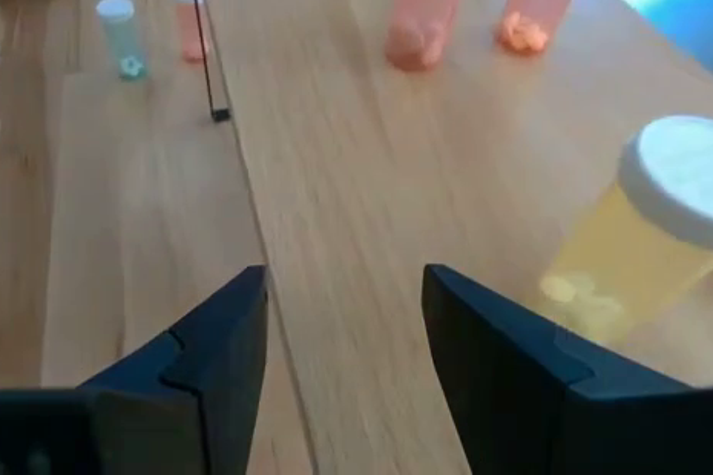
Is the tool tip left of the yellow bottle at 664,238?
yes
